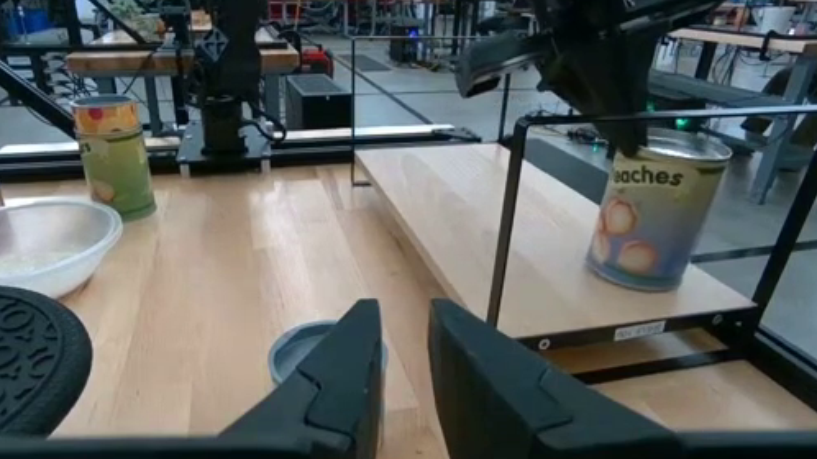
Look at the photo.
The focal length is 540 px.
measured fingertip distance to the peach label at (652, 212):
30.3 centimetres.
